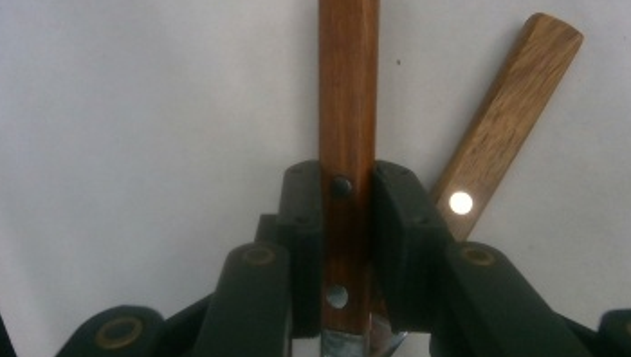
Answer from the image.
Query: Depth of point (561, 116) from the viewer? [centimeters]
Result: 12.0cm
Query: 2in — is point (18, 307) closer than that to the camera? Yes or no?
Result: no
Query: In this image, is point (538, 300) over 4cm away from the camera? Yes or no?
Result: yes
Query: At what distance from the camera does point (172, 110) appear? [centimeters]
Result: 12.1cm
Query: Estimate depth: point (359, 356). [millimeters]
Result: 88mm
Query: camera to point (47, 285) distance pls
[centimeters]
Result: 11.9cm
